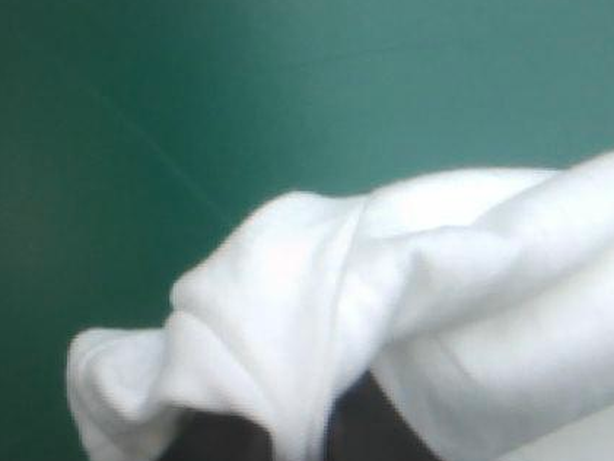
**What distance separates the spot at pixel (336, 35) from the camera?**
9.7 in

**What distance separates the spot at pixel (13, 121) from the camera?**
10.0 in

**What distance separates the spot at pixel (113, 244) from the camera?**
9.2 in

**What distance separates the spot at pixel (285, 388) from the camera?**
3.7 in

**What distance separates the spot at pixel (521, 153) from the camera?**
8.8 in

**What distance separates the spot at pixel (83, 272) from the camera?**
9.1 in

